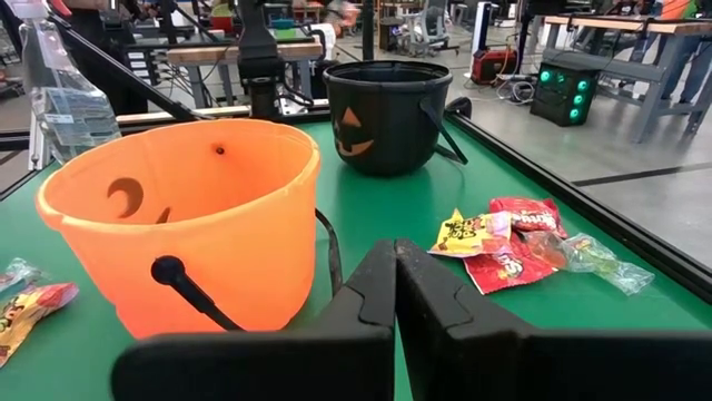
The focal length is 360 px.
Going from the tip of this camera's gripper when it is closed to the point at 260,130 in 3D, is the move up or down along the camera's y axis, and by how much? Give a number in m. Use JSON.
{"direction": "up", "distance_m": 0.079}

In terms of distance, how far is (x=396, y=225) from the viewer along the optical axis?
41.5 cm

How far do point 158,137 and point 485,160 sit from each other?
1.490ft

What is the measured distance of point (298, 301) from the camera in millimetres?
276

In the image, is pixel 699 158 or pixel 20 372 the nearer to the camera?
pixel 20 372

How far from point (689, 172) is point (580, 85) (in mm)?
1131

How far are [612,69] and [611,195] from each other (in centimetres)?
150.2

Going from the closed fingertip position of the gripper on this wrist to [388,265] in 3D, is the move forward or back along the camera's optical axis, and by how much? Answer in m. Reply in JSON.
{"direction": "back", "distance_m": 0.024}

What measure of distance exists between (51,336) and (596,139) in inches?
142.61

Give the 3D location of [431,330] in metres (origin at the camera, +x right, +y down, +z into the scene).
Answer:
(0.014, 0.024, 0.066)

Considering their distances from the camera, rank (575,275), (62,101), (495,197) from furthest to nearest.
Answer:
1. (62,101)
2. (495,197)
3. (575,275)

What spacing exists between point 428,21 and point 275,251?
19.656 feet

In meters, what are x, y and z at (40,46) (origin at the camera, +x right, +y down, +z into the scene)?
(-0.436, -0.214, 0.497)

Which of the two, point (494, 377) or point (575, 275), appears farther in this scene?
point (575, 275)

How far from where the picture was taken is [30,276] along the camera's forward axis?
1.071 feet

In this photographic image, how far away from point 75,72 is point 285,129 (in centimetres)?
43.7

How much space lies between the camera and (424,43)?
5.374 meters

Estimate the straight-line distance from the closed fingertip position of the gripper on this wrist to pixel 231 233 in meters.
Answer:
0.110

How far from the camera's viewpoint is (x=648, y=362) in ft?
0.112

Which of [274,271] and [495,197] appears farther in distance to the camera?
[495,197]

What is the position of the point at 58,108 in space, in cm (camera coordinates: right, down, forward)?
(-43.6, -13.5, 52.6)

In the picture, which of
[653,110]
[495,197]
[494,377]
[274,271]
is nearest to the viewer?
[494,377]

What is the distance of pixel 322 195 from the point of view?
482 mm

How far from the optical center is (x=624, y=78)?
118.34 inches

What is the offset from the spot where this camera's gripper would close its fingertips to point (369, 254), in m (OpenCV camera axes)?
(-0.006, -0.004, -0.015)

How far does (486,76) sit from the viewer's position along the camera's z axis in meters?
4.630

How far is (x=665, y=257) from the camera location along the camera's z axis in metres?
0.334
